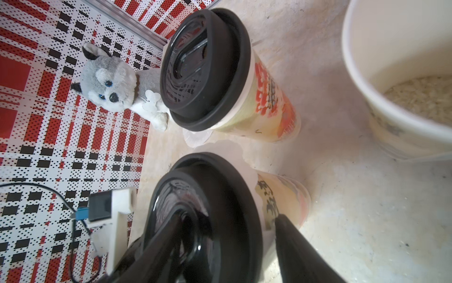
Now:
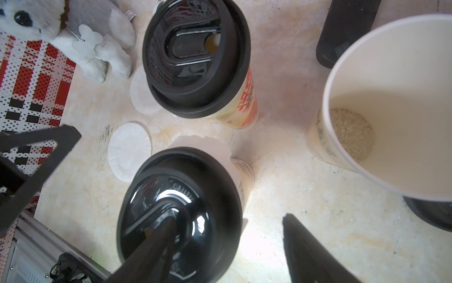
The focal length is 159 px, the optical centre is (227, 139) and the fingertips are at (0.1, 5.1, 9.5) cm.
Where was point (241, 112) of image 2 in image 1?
[267, 117]
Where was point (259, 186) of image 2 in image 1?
[320, 208]
